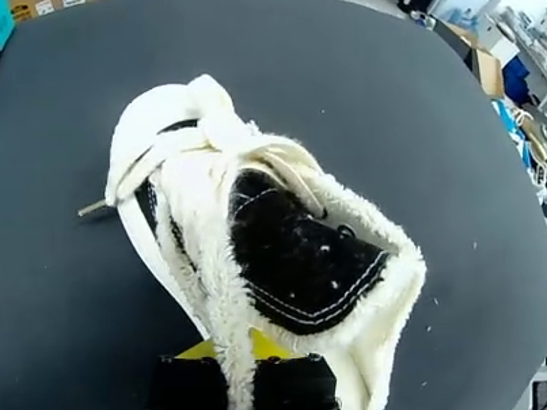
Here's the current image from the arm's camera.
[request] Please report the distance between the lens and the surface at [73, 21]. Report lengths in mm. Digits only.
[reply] 251
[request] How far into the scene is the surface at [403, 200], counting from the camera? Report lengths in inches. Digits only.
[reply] 9.9
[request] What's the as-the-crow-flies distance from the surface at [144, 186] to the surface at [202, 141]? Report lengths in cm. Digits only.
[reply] 5.1
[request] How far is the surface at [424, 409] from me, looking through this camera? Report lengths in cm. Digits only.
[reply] 17.8
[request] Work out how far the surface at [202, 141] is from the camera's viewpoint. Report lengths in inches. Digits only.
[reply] 6.4
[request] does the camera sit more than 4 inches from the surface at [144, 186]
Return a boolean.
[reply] True
